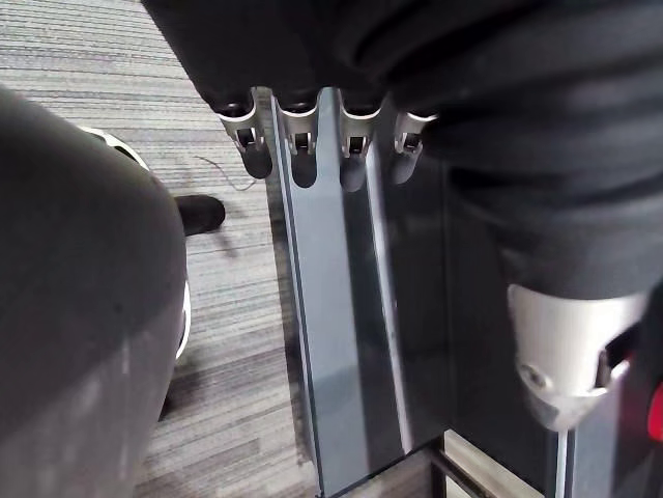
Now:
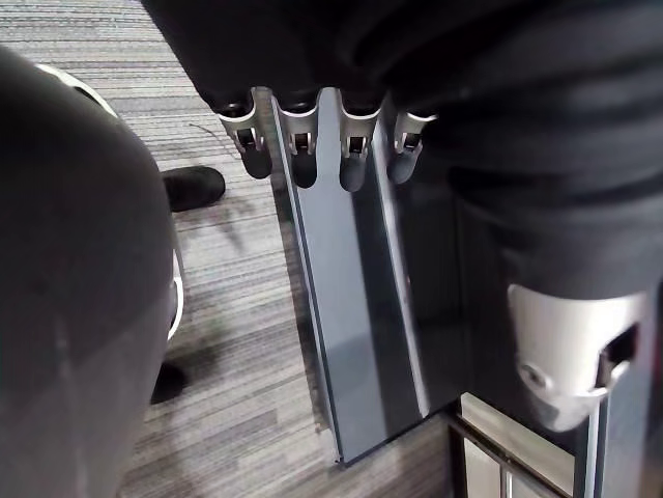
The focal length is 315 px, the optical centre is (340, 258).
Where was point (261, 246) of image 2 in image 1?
[255, 274]
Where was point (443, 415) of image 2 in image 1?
[426, 451]
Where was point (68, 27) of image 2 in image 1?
[86, 60]
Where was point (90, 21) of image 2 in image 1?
[108, 55]
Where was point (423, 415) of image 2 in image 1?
[406, 451]
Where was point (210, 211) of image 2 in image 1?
[209, 237]
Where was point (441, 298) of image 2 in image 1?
[428, 333]
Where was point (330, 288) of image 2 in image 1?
[321, 320]
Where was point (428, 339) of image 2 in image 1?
[413, 374]
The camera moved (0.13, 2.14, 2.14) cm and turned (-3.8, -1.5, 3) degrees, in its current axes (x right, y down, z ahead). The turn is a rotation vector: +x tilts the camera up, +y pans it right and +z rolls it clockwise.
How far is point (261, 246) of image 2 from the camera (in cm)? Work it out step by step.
Same point in image 1: (255, 274)
Lens distortion: small
Corrected for the turn = (255, 274) rotated by (3.8, 1.5, -3) degrees = (264, 257)
Shift in y = 257 − 246 = 11 px
Pixels from centre = 257 − 258 = -1 px
Depth = (focal length × move down − pixels from centre × move ahead) / shift = (315 × 2.14 − (-1) × 2.14) / 11 = (674.1 − (-2.14)) / 11 = 676.24 / 11 = 61.5 cm
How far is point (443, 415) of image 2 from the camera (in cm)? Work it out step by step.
Same point in image 1: (426, 451)
Lens distortion: small
Corrected for the turn = (426, 451) rotated by (3.8, 1.5, -3) degrees = (441, 420)
Shift in y = 420 − 415 = 5 px, too small to triangulate
Depth by eye ≈ 78.5 cm
